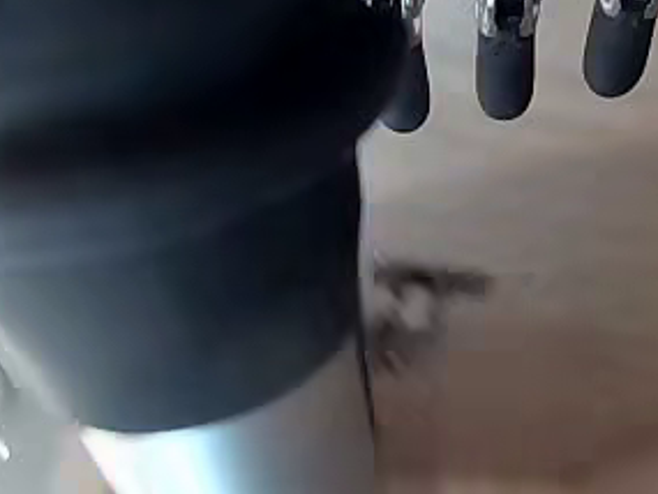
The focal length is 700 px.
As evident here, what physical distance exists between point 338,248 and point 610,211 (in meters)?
0.262

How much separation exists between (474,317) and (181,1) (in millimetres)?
332

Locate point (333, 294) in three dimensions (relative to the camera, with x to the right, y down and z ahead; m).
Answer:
(0.001, 0.005, 0.070)

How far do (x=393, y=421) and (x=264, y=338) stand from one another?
0.429 metres

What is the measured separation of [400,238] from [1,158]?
0.899ft

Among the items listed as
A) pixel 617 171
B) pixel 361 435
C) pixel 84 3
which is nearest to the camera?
pixel 84 3

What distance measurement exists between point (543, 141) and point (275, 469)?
233mm

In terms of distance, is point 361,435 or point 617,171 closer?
point 361,435

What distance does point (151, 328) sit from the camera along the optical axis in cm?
6.4

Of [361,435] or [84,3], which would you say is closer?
[84,3]

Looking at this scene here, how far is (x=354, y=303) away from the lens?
0.075 m

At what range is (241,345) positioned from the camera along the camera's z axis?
66mm

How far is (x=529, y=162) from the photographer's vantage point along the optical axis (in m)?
0.285

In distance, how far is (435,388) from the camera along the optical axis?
1.431 ft

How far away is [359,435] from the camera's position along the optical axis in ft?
0.261

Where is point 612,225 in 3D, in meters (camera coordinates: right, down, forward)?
(0.129, -0.010, 0.305)

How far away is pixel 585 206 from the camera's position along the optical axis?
11.79 inches

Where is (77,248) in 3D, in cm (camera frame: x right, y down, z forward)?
(-2.0, 0.0, 5.9)

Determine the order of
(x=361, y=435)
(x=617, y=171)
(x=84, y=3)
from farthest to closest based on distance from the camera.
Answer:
(x=617, y=171)
(x=361, y=435)
(x=84, y=3)

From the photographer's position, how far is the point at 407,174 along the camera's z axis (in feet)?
0.970

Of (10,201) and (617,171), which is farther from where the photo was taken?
(617,171)

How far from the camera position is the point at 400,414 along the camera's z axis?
1.543 ft
